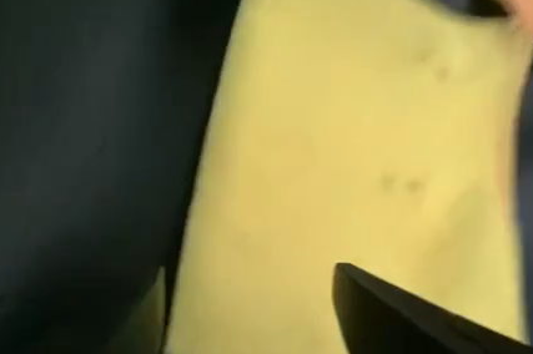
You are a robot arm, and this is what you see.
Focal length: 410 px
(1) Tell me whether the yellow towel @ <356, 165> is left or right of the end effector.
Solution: right
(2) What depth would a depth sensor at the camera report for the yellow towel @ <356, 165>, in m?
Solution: 0.196
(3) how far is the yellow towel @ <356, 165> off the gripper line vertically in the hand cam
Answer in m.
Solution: 0.011 up
